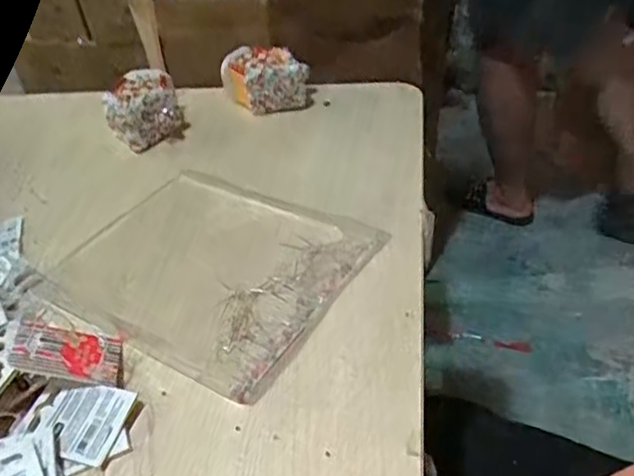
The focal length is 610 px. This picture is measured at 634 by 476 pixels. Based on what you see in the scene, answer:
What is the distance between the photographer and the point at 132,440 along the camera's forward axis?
34.3 cm

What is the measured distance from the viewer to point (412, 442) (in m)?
0.32

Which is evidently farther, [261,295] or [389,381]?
[261,295]

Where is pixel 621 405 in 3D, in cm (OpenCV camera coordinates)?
(53.2, 29.3, 104.5)

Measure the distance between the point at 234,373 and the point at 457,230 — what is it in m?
1.15

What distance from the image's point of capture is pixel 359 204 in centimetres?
50.5

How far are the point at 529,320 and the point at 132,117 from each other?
3.062 feet

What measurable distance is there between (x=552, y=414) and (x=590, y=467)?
628mm

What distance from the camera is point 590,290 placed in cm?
124.2

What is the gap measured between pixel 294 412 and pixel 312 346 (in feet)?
0.15

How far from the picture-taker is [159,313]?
42.3cm

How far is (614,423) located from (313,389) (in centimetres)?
87.4

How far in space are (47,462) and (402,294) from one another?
0.23 meters

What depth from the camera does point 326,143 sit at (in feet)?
1.88

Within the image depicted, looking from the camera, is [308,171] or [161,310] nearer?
[161,310]

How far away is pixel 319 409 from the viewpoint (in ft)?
1.14

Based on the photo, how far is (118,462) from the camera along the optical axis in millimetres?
334

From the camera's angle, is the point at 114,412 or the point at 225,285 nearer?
the point at 114,412

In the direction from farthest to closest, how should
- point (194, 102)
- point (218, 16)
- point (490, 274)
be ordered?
point (490, 274) → point (218, 16) → point (194, 102)

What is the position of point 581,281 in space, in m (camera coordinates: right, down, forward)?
(0.559, 0.091, 1.263)

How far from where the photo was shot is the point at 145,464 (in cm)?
33.2

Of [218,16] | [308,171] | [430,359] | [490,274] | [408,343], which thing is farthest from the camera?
[490,274]

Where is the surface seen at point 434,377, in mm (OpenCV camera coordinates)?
(221, 263, 1137)
